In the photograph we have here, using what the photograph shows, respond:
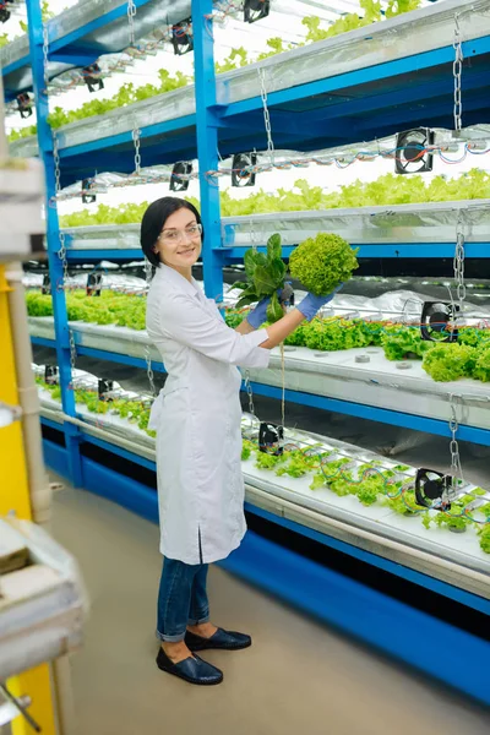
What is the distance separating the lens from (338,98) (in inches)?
130

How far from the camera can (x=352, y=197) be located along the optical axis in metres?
2.99

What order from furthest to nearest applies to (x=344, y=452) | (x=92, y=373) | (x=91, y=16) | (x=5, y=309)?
(x=92, y=373) → (x=91, y=16) → (x=344, y=452) → (x=5, y=309)

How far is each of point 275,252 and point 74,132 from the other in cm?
245

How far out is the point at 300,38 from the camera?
390cm

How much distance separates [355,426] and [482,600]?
1.30m

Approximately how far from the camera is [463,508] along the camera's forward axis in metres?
2.66

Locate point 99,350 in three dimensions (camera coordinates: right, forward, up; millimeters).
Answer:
(-1021, 4797, 116)

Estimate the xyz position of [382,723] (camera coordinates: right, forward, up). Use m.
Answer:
(0.50, 2.49, -1.30)

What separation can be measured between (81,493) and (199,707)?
2529 millimetres

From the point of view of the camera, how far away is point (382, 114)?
3.74 metres

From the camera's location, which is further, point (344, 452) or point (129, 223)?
point (129, 223)

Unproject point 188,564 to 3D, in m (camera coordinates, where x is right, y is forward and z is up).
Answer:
(-0.23, 2.71, -0.78)

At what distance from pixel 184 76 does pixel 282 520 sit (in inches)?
111

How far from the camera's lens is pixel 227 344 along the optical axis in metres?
2.49

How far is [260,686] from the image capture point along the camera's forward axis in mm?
2730

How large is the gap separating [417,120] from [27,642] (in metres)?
3.52

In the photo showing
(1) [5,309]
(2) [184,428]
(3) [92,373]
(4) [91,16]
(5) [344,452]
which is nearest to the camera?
(1) [5,309]

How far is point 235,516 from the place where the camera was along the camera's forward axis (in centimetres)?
276

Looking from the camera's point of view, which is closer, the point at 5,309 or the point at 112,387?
the point at 5,309

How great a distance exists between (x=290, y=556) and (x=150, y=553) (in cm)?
97

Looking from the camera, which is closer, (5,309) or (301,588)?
(5,309)

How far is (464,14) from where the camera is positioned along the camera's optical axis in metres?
2.29
